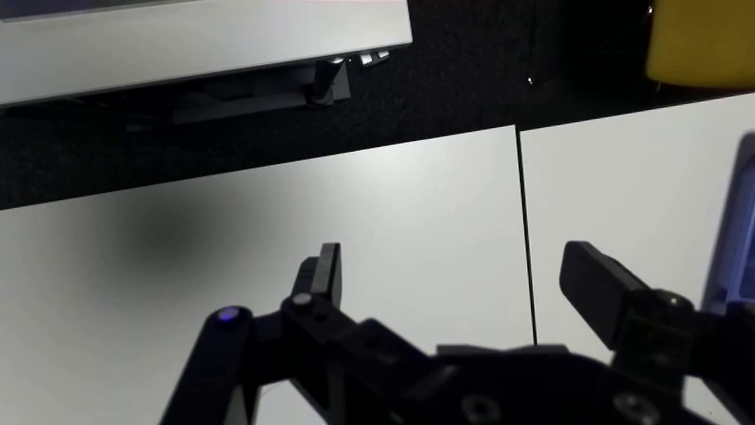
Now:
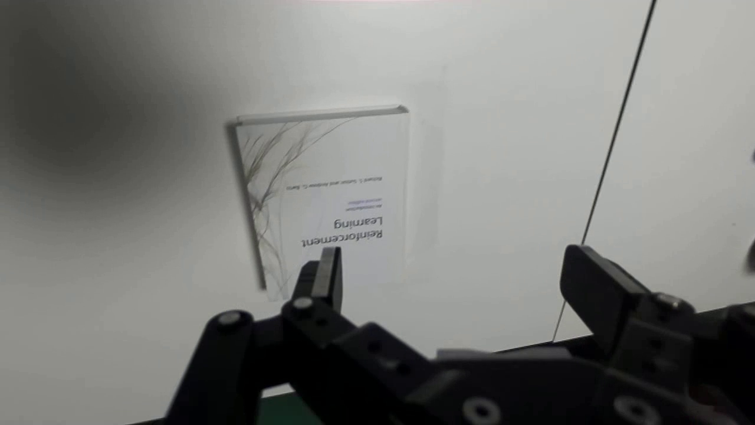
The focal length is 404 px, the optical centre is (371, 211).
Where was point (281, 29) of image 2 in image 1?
hidden
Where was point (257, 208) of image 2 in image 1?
out of view
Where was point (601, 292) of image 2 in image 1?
on the gripper
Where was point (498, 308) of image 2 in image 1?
out of view
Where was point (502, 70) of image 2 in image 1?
[409, 318]
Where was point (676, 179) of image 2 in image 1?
hidden
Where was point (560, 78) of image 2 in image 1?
[463, 315]
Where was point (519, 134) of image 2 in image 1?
hidden
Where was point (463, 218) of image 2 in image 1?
out of view
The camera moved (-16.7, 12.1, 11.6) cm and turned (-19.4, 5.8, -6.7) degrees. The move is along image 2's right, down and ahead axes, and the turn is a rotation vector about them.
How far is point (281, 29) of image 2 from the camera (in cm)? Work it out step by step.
In image 1: hidden, so can't triangulate
Estimated depth ≈ 40.4 cm
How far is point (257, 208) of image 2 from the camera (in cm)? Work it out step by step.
In image 1: out of view, so can't triangulate
Estimated depth ≈ 45.0 cm
